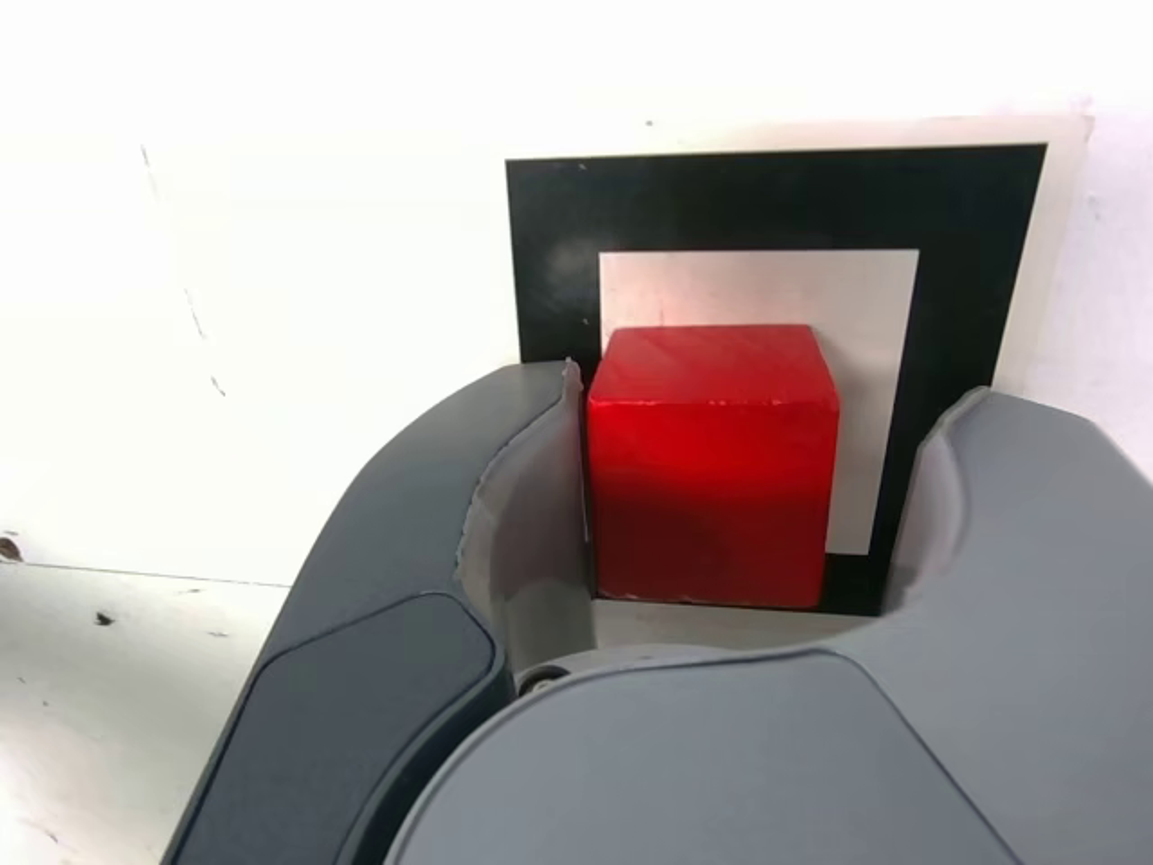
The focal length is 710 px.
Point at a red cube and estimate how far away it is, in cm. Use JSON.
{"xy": [710, 418], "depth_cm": 11.2}
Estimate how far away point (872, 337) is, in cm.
14.0
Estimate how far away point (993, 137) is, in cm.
12.2
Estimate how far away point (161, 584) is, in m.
0.204
